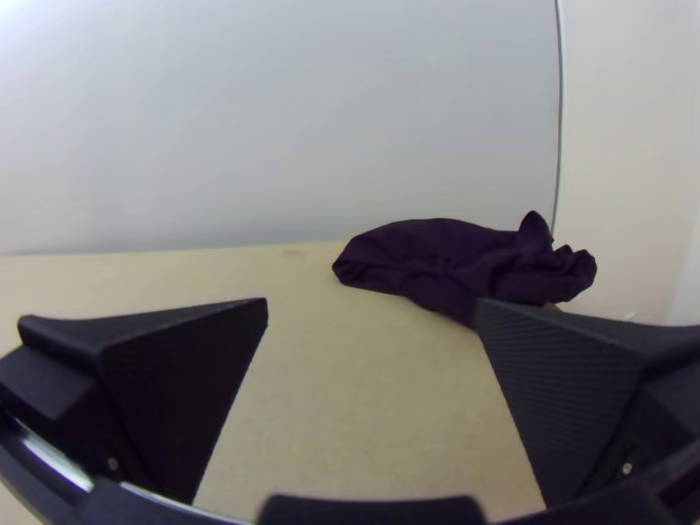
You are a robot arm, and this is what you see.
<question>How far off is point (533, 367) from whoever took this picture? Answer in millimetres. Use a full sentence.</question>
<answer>Point (533, 367) has a depth from the camera of 71 mm.</answer>
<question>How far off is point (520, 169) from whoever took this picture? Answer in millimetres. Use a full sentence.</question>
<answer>Point (520, 169) has a depth from the camera of 627 mm.</answer>
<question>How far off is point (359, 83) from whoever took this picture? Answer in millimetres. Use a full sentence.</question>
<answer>Point (359, 83) has a depth from the camera of 524 mm.</answer>
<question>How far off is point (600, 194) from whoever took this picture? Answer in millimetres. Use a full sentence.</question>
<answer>Point (600, 194) has a depth from the camera of 682 mm.</answer>
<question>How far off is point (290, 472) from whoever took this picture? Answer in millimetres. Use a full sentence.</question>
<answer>Point (290, 472) has a depth from the camera of 188 mm.</answer>
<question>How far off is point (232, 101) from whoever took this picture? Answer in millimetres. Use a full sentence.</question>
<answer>Point (232, 101) has a depth from the camera of 509 mm.</answer>
